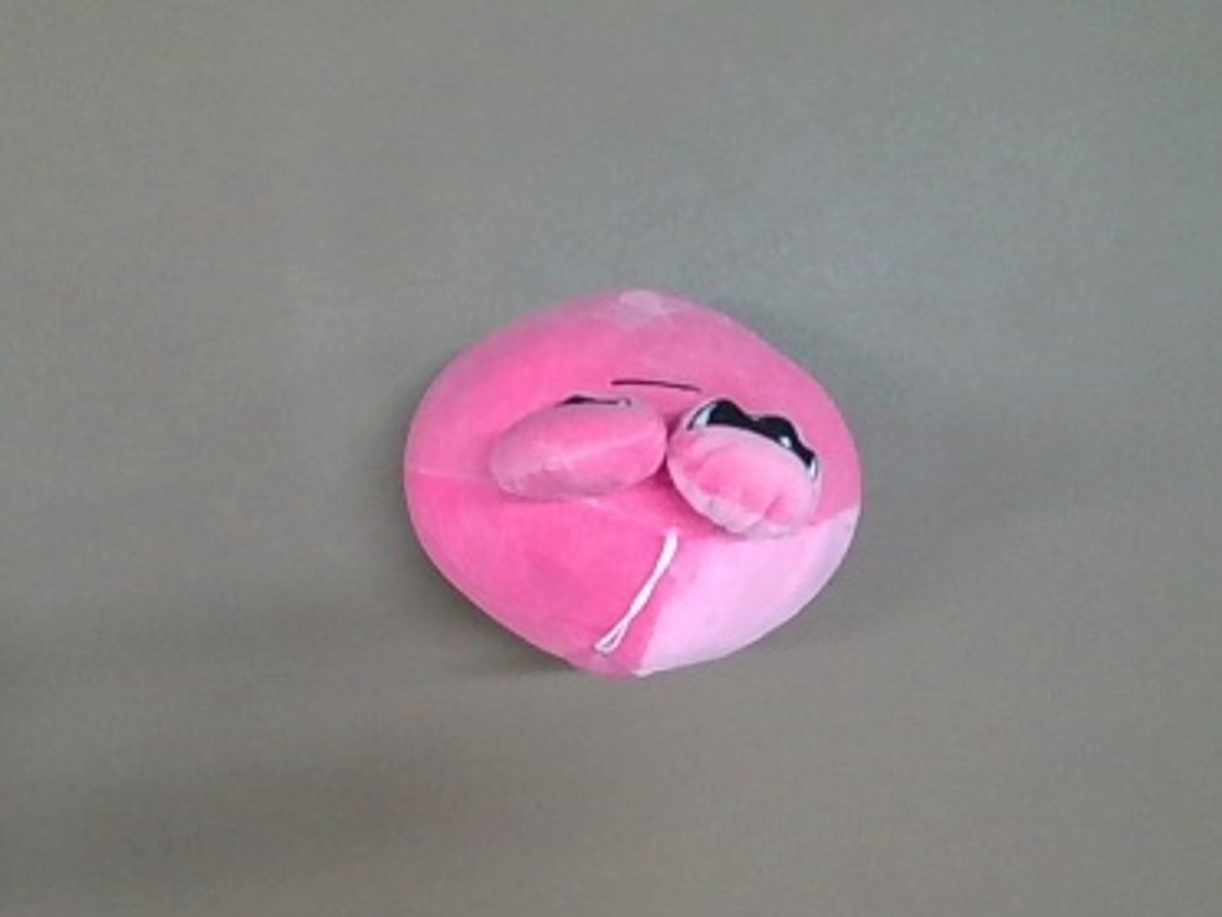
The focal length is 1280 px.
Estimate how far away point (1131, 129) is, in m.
0.587
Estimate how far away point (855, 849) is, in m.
0.634
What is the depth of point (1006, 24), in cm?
58.1
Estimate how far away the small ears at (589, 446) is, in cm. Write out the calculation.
Physical size ≈ 6.3 cm
Edges: (489, 459), (665, 437)
Size in pixels = √((665 - 489)² + (459 - 437)²) = 177 px
Distance from the camera = focal length · physical size / size in pixels = 1280 · 6.3 / 177 = 45.6 cm
